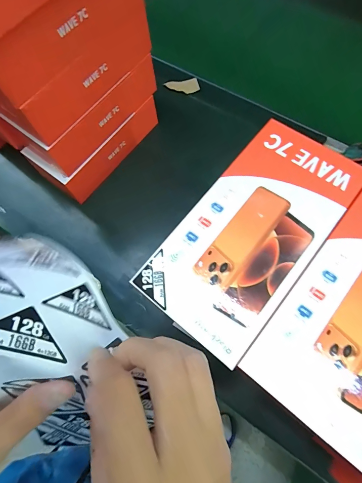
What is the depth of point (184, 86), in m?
0.476
